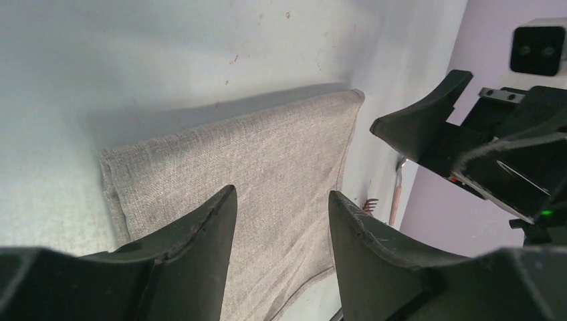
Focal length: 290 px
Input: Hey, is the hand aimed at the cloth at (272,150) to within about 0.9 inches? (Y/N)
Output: N.
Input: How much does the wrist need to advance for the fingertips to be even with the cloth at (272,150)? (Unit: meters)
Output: Roughly 0.075 meters ahead of the tips.
